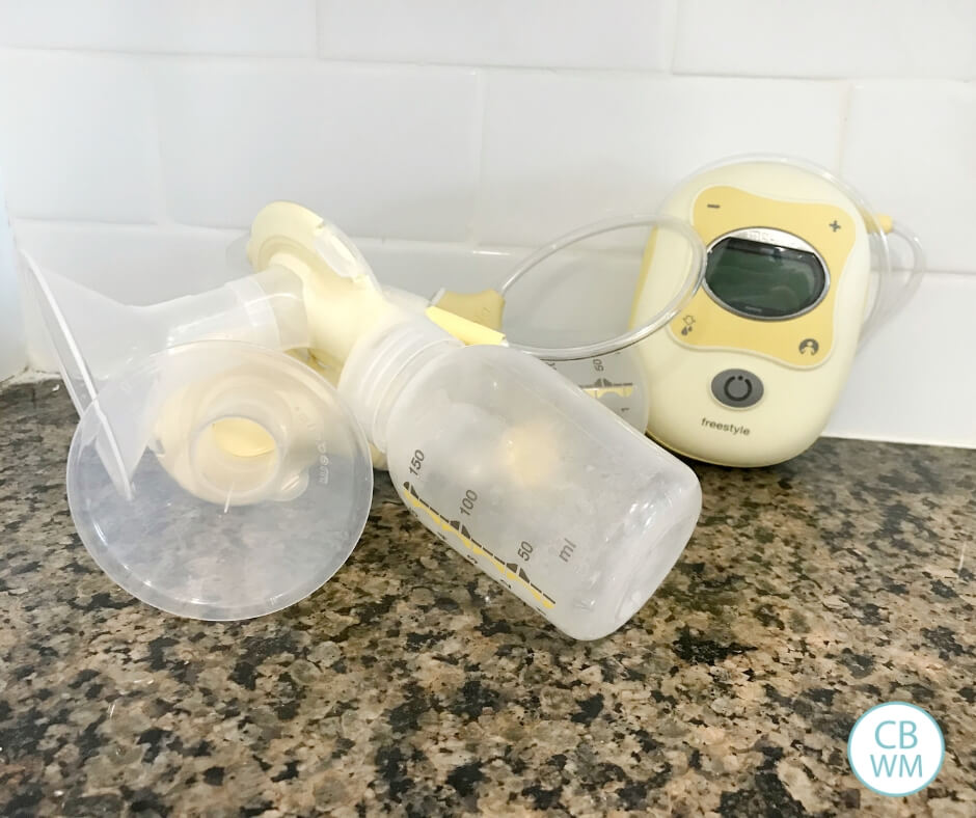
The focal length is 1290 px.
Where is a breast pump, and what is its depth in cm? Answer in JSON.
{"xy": [293, 446], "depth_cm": 41.0}
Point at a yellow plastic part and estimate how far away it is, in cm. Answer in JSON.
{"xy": [766, 331], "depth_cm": 48.7}
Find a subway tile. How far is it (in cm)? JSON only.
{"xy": [630, 143], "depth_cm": 52.2}
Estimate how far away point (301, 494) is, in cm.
41.4
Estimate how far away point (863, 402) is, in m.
0.551
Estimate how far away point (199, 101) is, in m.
0.530
